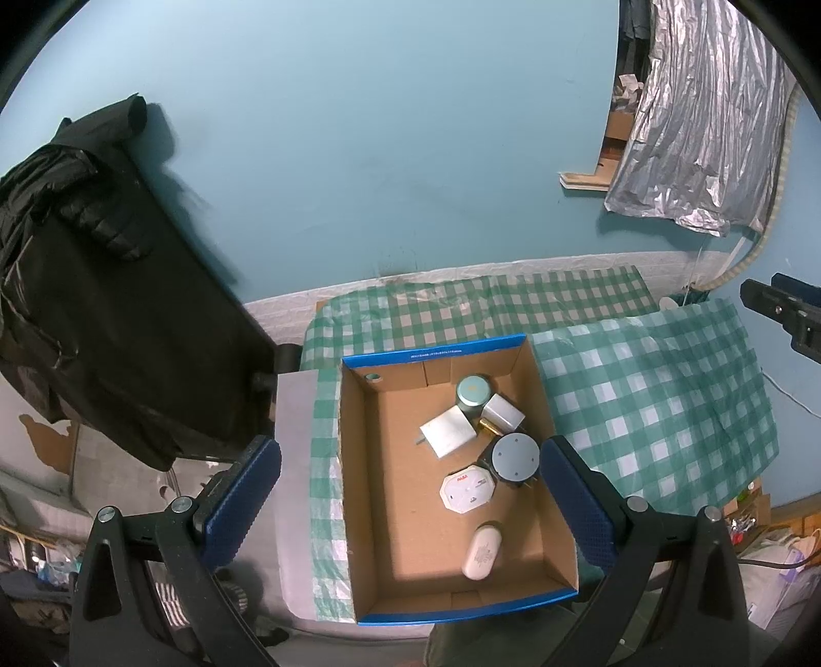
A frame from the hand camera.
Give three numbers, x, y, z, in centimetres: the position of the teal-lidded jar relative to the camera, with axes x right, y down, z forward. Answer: (8.1, 6.0, 38.1)
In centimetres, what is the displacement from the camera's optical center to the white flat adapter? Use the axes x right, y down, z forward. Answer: (5.1, 11.5, 39.3)
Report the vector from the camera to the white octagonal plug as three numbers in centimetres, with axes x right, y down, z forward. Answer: (7.5, 18.2, 35.9)
